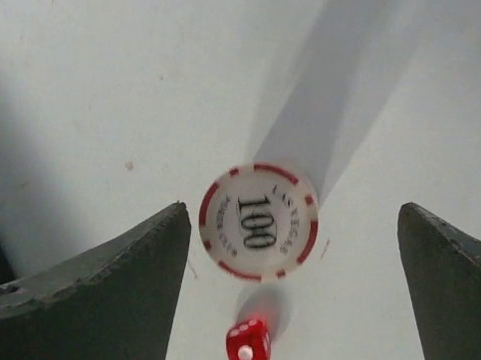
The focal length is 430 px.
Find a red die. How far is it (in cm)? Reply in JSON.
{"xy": [247, 344], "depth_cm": 19.5}
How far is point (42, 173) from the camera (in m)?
0.215
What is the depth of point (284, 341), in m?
0.210
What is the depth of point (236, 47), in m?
0.207
